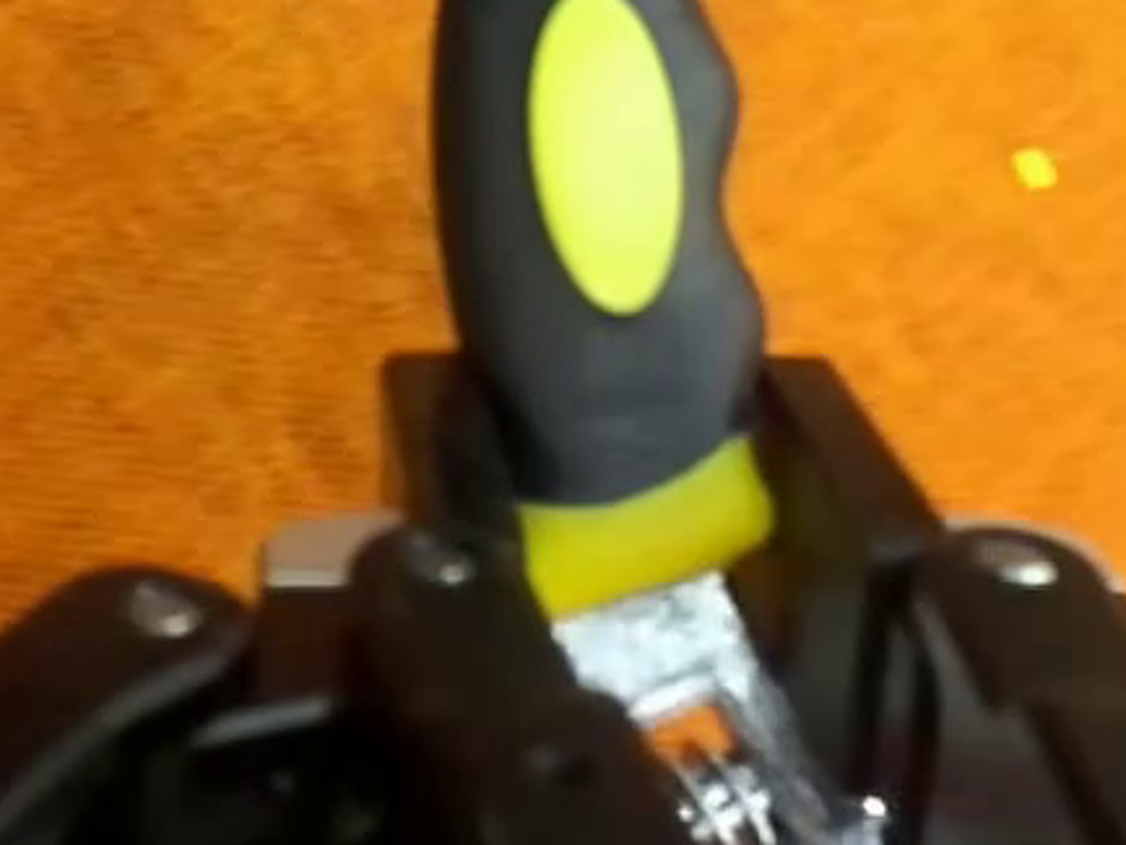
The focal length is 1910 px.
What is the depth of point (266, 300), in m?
0.258
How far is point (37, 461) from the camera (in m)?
0.244
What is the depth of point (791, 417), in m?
0.154
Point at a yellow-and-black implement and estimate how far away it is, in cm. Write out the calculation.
Pixel: (602, 146)
Opposite edges: (454, 375), (759, 326)
Apparent span = sqrt((759 - 454)^2 + (375 - 326)^2) = 309 px
True span: about 2.7 cm
Distance from the camera = focal length * true span / apparent span = 1910 * 2.7 / 309 = 16.7 cm
